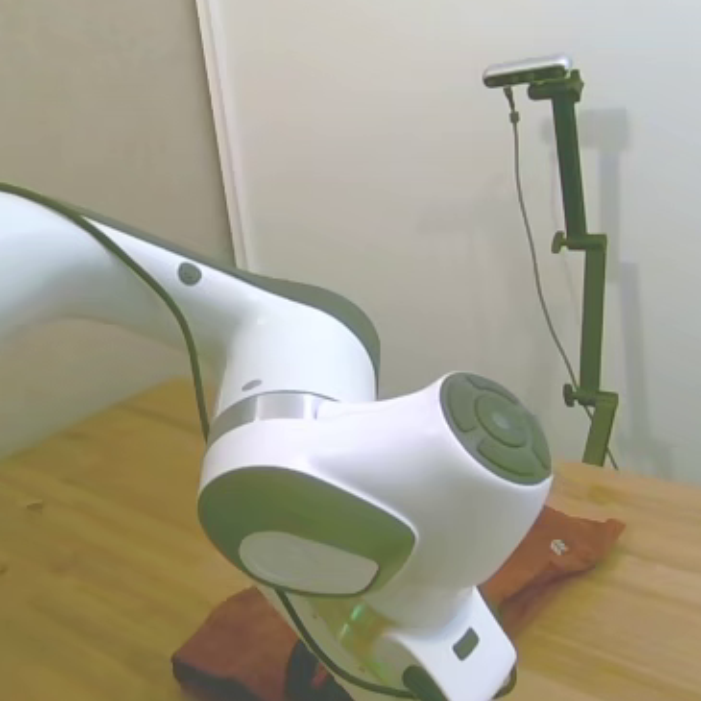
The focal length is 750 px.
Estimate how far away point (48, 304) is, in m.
0.400
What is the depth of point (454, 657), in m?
0.432
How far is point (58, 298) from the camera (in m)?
0.404
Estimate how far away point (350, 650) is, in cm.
48.9
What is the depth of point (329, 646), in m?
0.504
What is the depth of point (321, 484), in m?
0.358
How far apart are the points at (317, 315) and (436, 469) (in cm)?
12.3
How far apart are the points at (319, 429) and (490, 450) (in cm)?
8.2
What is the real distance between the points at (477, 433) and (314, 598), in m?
0.213
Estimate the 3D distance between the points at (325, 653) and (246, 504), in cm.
21.2
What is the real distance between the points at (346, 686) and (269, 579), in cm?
17.7
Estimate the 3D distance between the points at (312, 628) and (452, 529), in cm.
19.2
